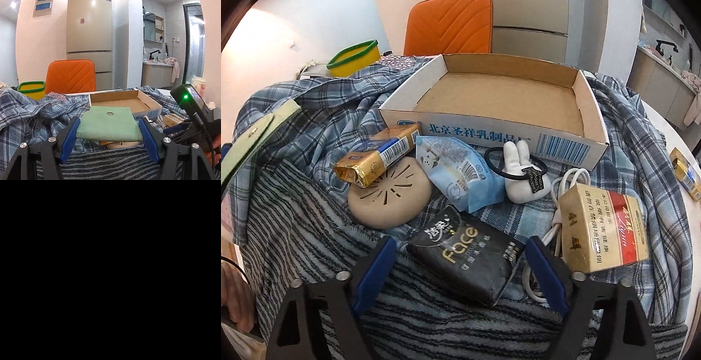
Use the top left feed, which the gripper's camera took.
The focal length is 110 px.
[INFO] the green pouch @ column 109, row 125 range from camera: 11.7 centimetres
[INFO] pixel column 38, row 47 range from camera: 127.3 centimetres
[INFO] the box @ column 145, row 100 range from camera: 45.5 centimetres
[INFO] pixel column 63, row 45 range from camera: 140.9 centimetres
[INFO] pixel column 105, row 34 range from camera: 110.1 centimetres
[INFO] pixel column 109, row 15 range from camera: 103.7 centimetres
